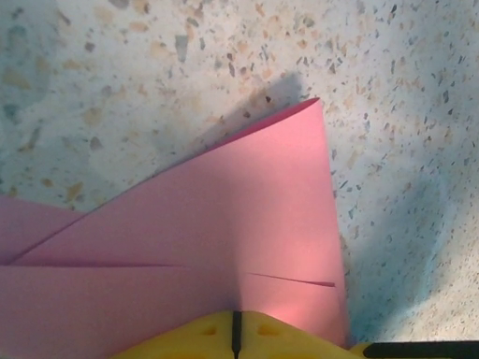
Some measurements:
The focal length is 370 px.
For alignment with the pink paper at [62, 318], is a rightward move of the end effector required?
no

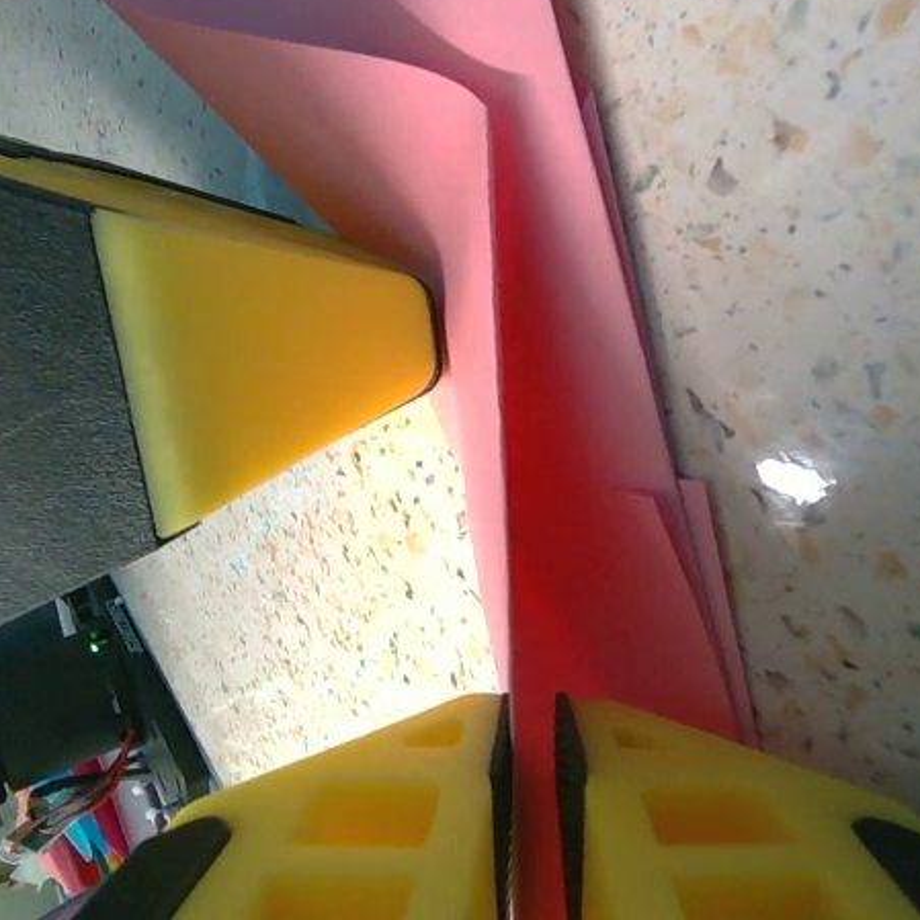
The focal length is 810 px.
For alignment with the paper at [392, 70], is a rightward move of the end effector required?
no

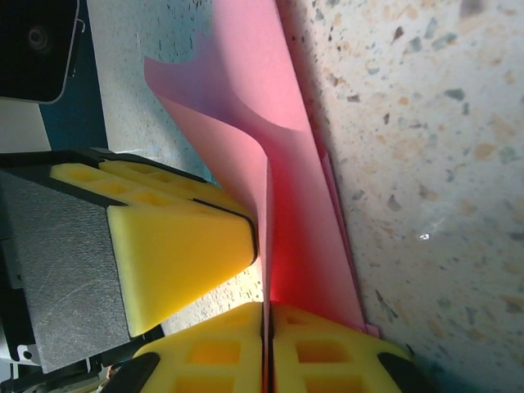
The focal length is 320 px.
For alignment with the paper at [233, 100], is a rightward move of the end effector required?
no

